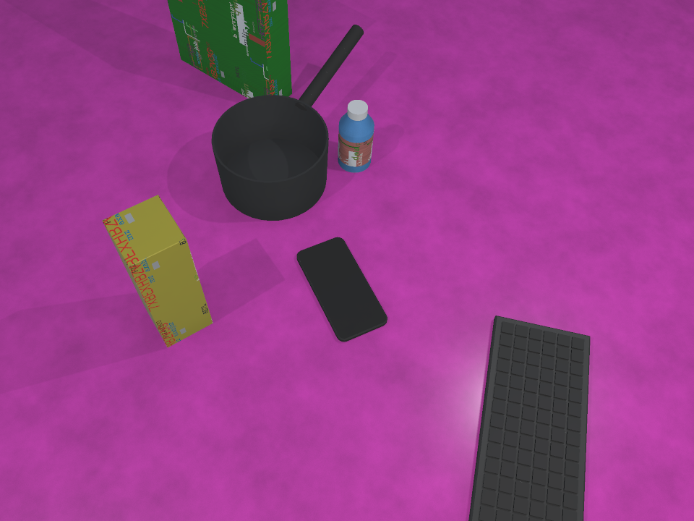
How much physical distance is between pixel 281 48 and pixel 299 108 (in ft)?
0.353

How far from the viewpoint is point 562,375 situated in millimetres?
852

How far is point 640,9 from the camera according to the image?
128.3 cm

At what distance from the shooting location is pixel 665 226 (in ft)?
3.300

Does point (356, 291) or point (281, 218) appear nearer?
point (356, 291)

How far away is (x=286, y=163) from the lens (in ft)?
3.419

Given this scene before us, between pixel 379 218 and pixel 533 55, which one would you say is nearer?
pixel 379 218

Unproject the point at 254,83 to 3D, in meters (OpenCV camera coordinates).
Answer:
(-0.153, -0.292, 1.076)

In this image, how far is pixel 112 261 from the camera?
94.0cm

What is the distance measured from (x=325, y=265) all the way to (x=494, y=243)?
0.845ft

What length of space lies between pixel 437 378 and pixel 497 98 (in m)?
0.540

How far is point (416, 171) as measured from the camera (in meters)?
1.048

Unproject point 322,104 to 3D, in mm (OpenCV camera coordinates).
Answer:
(-42, -267, 1118)

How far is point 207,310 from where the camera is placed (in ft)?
2.813

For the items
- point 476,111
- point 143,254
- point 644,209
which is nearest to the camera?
point 143,254

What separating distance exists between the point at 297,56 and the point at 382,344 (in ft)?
1.908

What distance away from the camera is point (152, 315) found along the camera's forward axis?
2.598 ft
